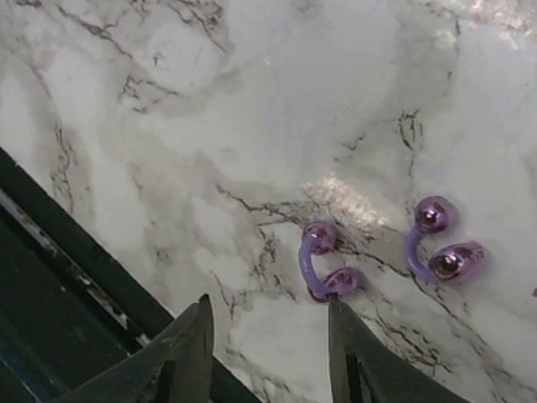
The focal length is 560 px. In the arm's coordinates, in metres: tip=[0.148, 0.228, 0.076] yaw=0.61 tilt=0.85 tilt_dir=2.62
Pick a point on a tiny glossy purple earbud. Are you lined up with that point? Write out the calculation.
Tiny glossy purple earbud: pixel (322, 236)
Spot straight below the gripper: (340, 278)
Offset right in the picture ≈ -0.007 m
Offset up in the picture ≈ 0.015 m
Picture right, in the arm's axes = (cos(yaw), sin(yaw)) = (cos(0.61), sin(0.61)) = (0.820, 0.573)
Picture up, in the arm's axes = (-sin(yaw), cos(yaw)) = (-0.573, 0.820)
Move = offset right × picture right + offset up × picture up = -0.007 × (0.820, 0.573) + 0.015 × (-0.573, 0.820) = (-0.014, 0.008) m
New position = tip + move = (0.148, 0.228) + (-0.014, 0.008) = (0.134, 0.236) m
Distance to move = √((-0.014)² + 0.008²) = 0.016 m
Lined up (within 0.02 m)? 0.016 < 0.02, so yes
